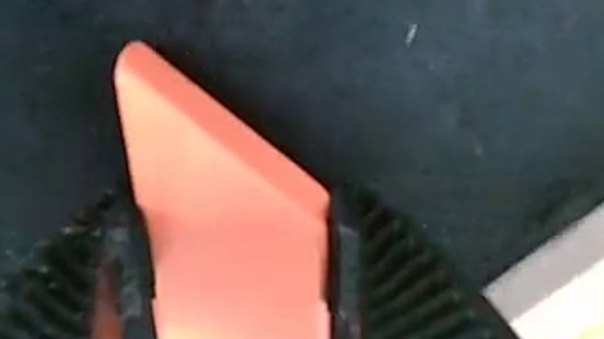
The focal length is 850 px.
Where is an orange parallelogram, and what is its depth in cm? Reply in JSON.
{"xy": [219, 240], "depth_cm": 11.5}
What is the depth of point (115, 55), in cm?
10.7
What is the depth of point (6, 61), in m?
0.107
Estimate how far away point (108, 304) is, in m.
0.106
